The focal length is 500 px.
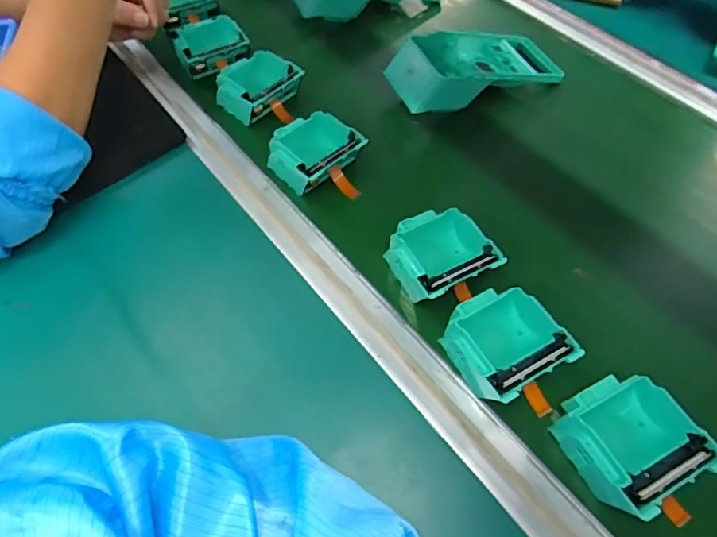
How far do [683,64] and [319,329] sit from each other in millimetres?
530

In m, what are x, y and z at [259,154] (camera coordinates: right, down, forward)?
(-0.101, -0.117, 0.513)

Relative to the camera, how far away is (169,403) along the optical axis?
365 millimetres

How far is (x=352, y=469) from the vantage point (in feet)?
1.112

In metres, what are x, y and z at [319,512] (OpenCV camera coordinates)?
(-0.020, 0.122, 0.251)

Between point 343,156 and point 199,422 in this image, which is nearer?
point 199,422

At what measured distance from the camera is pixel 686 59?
22.84 inches

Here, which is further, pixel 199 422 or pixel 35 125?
pixel 35 125

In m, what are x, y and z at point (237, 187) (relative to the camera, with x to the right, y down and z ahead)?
(-0.117, -0.078, 0.483)

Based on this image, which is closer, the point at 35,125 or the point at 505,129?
the point at 35,125

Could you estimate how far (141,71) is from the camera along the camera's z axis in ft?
1.907

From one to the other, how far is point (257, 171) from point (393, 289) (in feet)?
0.612

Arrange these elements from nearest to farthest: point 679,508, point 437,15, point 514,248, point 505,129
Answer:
point 679,508
point 514,248
point 505,129
point 437,15

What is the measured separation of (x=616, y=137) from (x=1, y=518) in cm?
59.7

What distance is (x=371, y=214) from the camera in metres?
0.475

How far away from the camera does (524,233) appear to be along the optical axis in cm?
44.1

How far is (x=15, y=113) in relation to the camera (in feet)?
1.316

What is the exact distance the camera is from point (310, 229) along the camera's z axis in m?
0.458

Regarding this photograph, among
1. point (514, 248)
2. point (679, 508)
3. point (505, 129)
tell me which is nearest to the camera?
point (679, 508)

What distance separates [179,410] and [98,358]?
8.5 centimetres

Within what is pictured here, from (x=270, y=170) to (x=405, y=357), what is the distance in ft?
0.773

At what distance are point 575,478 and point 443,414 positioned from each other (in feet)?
0.320

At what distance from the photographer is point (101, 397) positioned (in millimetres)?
375
